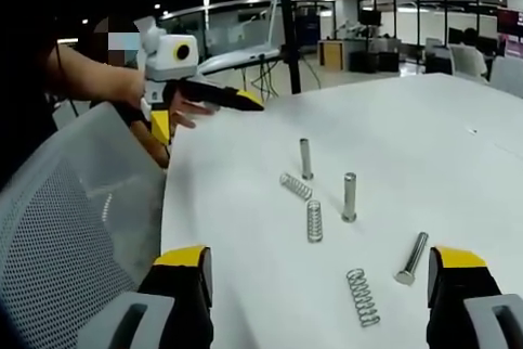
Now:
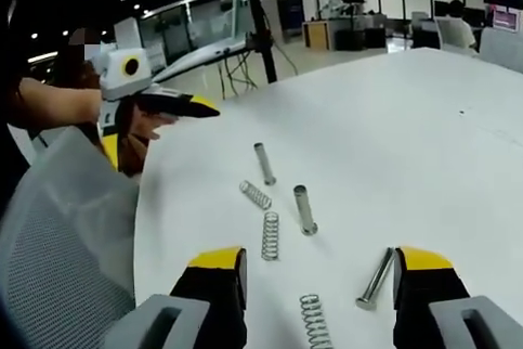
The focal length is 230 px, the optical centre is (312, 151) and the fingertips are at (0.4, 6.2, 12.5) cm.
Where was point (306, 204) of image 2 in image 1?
[353, 190]
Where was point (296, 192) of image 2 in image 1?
[346, 177]
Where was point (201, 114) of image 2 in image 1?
[245, 107]
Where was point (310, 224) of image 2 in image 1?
[351, 212]
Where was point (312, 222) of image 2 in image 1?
[353, 210]
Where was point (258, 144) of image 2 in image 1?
[303, 139]
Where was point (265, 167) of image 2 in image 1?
[306, 162]
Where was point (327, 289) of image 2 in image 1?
[370, 266]
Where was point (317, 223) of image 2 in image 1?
[356, 212]
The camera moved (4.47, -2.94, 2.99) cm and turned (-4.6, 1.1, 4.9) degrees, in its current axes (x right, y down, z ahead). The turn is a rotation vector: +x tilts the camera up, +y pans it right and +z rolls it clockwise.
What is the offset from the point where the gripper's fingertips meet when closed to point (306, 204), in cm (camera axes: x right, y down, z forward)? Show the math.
In image 1: (353, 190)
Lens distortion: small
Corrected for the turn = (353, 190) rotated by (4.6, -1.1, -4.9) degrees = (350, 168)
Disparity in x = 350 - 306 = 44 px
Pixels from centre = 350 - 312 = 38 px
Depth = (focal length * move right - pixels from centre * move ahead) / disparity = (230 * 4.47 - 38 * 2.99) / 44 = (1028.1 - 113.62) / 44 = 914.48 / 44 = 20.8 cm
Right of the camera = (x - centre x) * depth / focal length = (306 - 312) * 20.8 / 230 = -0.5 cm
Down from the camera = (y - centre y) * depth / focal length = (204 - 151) * 20.8 / 230 = 4.8 cm
Offset = (right, down, depth) - fingertips = (-0.5, 4.8, 20.8) - (0.4, 6.2, 12.5) = (-0.9, -1.4, 8.3) cm
Between the fingers? no
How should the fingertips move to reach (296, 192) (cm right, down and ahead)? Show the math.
In image 1: (346, 177)
Lens distortion: small
Corrected for the turn = (346, 177) rotated by (4.6, -1.1, -4.9) degrees = (343, 156)
Disparity in x = 343 - 296 = 47 px
Pixels from centre = 343 - 312 = 31 px
Depth = (focal length * move right - pixels from centre * move ahead) / disparity = (230 * 4.47 - 31 * 2.99) / 47 = (1028.1 - 92.69) / 47 = 935.41 / 47 = 19.9 cm
Right of the camera = (x - centre x) * depth / focal length = (296 - 312) * 19.9 / 230 = -1.4 cm
Down from the camera = (y - centre y) * depth / focal length = (192 - 151) * 19.9 / 230 = 3.5 cm
Offset = (right, down, depth) - fingertips = (-1.4, 3.5, 19.9) - (0.4, 6.2, 12.5) = (-1.8, -2.7, 7.4) cm
Between the fingers? no
